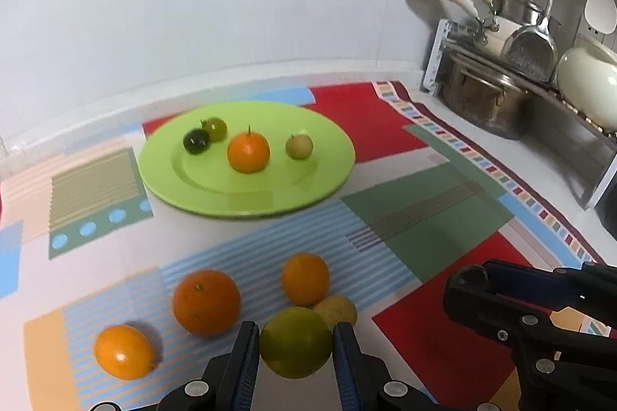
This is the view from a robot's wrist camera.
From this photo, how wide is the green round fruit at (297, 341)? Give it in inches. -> around 1.1 inches
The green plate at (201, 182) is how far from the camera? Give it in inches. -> around 10.7 inches
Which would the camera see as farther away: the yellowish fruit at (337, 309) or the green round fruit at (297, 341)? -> the yellowish fruit
